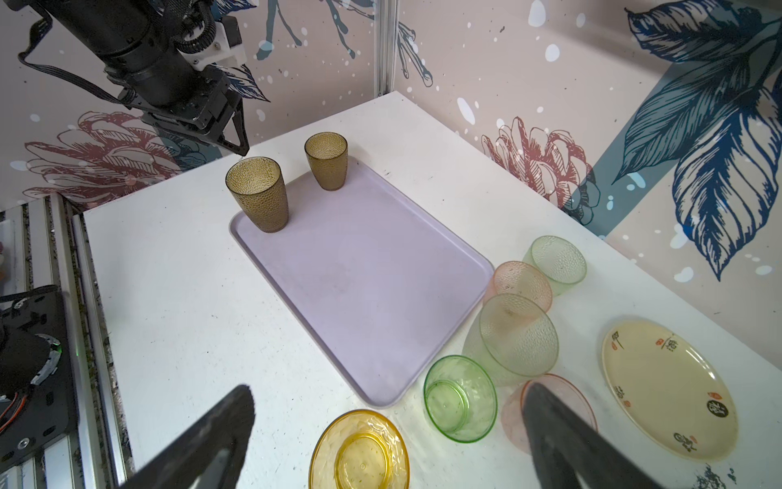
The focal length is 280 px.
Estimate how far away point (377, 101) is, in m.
0.71
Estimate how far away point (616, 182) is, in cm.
45.7
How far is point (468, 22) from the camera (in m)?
0.54
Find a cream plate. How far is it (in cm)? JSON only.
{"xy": [672, 394], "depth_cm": 35.3}
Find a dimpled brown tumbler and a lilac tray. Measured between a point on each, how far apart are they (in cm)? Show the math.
Dimpled brown tumbler: pixel (253, 177), depth ~ 44.3 cm
Lilac tray: pixel (378, 279), depth ~ 42.6 cm
Gap across the image ~ 25.3 cm
Depth gap = 44.3 - 42.6 = 1.7 cm
Distance = sqrt(gap across the image**2 + depth gap**2) = sqrt(25.3**2 + 1.7**2) = 25.4 cm
